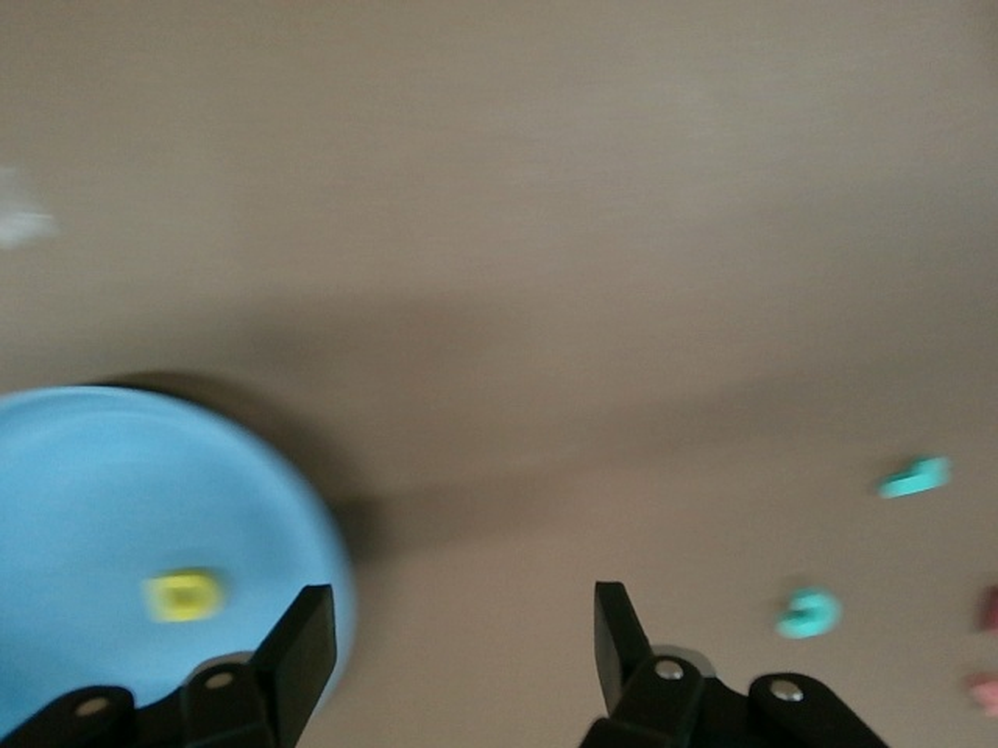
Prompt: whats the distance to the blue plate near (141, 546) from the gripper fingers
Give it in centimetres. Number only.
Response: 20.0

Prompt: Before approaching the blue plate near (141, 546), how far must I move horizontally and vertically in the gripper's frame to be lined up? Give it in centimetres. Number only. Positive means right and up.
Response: -16.1, -2.6

